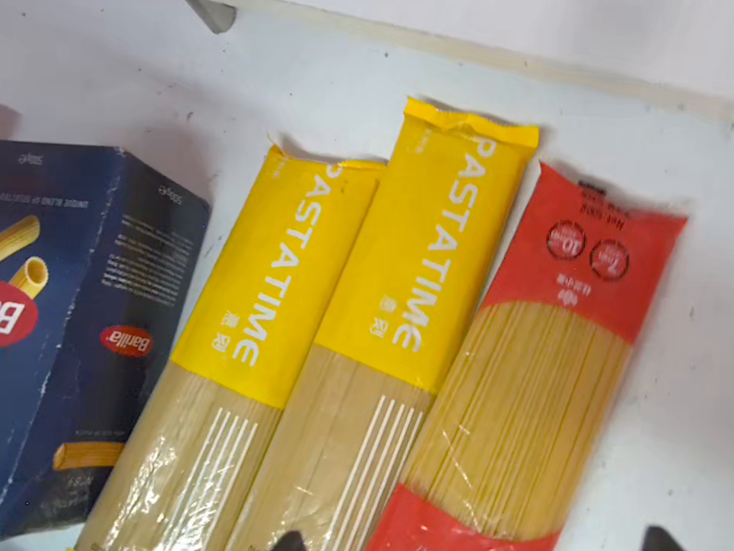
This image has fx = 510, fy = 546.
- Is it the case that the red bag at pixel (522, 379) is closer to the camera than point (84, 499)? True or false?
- true
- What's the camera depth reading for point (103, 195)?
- 12.7 inches
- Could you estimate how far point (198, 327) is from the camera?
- 13.0 inches
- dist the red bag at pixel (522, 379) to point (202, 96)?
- 12.7 inches
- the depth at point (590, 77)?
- 9.7 inches
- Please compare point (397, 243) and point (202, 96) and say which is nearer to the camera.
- point (397, 243)
